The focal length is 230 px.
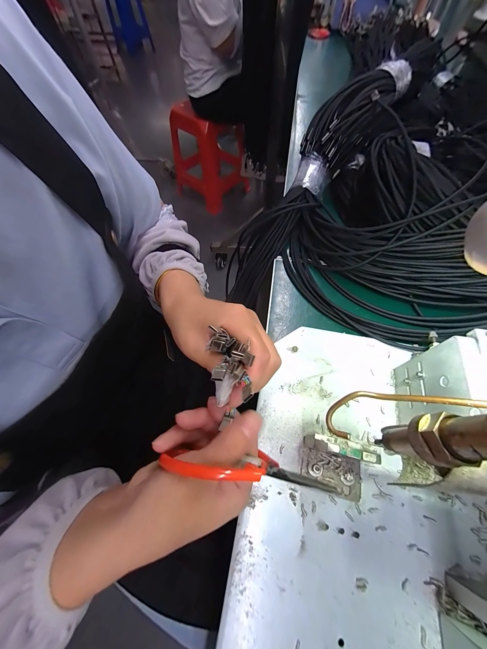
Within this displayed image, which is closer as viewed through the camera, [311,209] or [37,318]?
[37,318]

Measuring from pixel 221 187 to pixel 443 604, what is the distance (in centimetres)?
174.4

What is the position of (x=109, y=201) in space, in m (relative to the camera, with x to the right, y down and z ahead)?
(-0.116, -0.106, 0.202)

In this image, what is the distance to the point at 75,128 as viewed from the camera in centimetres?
16.0

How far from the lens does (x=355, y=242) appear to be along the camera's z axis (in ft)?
0.955

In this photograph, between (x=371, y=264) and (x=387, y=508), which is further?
(x=371, y=264)

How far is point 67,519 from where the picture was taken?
0.543 ft

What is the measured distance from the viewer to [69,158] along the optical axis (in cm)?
15.7

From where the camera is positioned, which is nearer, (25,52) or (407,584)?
(25,52)

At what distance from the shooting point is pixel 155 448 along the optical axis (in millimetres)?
157

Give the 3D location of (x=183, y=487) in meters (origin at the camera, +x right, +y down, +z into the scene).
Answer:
(-0.037, 0.101, 0.145)

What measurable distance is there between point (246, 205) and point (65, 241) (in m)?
1.540

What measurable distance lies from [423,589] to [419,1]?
157.2 cm

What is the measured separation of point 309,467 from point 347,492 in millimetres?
36

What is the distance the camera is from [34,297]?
17.5 cm

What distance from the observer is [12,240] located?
154mm

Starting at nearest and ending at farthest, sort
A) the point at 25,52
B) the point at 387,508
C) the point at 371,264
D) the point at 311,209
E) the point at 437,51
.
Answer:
1. the point at 25,52
2. the point at 387,508
3. the point at 371,264
4. the point at 311,209
5. the point at 437,51

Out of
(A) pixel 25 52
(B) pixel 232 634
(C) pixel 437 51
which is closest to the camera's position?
(A) pixel 25 52

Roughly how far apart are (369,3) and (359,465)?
1422 millimetres

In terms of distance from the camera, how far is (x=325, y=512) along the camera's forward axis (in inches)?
7.55

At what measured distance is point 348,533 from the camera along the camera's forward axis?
0.609 ft

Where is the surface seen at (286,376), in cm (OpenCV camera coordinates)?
(4.5, 5.4, 24.4)

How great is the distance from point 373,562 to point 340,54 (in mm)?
1366
